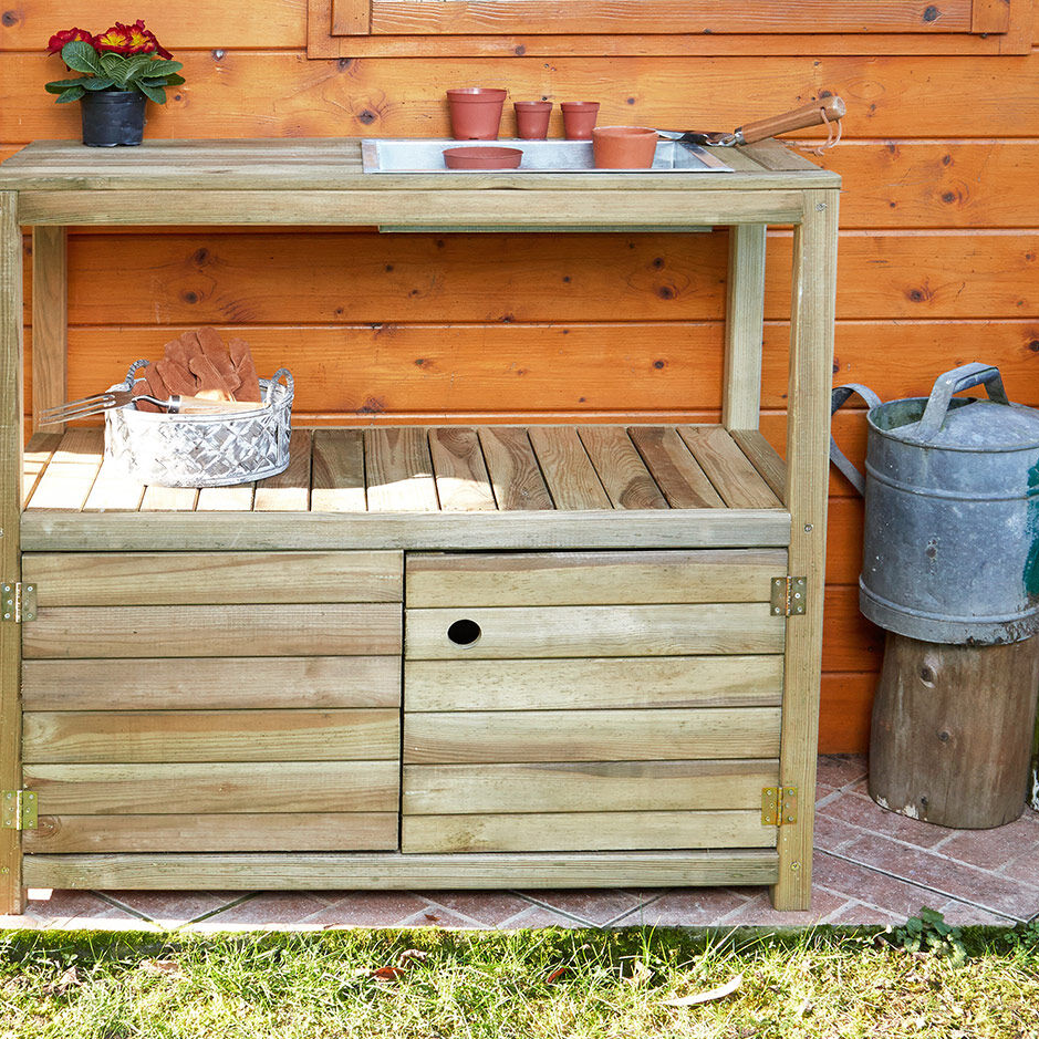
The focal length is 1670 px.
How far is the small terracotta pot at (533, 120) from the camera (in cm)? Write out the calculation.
Opposite edges: (533, 101), (533, 139)
Physical span ≈ 7.2 cm
Span in the image = 139 - 101 = 38 px
Distance = focal length * physical span / span in the image = 1670 * 7.2 / 38 = 316.4 cm
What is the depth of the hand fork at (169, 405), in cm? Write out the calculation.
Opposite edges: (37, 417), (263, 402)
Physical span ≈ 39.4 cm
Span in the image = sqrt((263 - 37)^2 + (417 - 402)^2) = 226 px
Distance = focal length * physical span / span in the image = 1670 * 39.4 / 226 = 291.1 cm
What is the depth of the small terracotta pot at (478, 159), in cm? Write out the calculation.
Opposite edges: (442, 156), (522, 156)
Physical span ≈ 14.2 cm
Span in the image = 522 - 442 = 80 px
Distance = focal length * physical span / span in the image = 1670 * 14.2 / 80 = 296.4 cm
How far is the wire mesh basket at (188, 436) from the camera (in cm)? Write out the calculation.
Opposite edges: (104, 458), (290, 414)
Physical span ≈ 32.8 cm
Span in the image = sqrt((290 - 104)^2 + (458 - 414)^2) = 191 px
Distance = focal length * physical span / span in the image = 1670 * 32.8 / 191 = 286.8 cm
